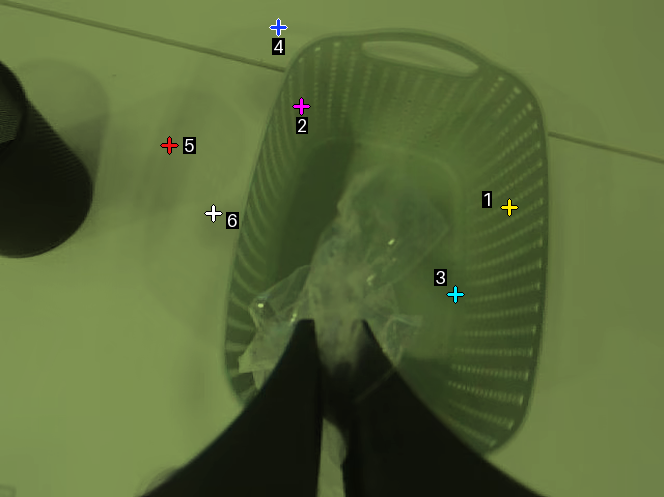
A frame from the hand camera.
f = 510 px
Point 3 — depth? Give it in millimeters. 328
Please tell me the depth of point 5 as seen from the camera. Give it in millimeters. 345
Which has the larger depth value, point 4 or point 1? point 4
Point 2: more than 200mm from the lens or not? yep
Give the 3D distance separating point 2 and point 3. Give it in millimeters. 154
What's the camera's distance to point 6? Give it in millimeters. 335
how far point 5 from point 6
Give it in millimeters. 58
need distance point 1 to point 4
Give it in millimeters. 215
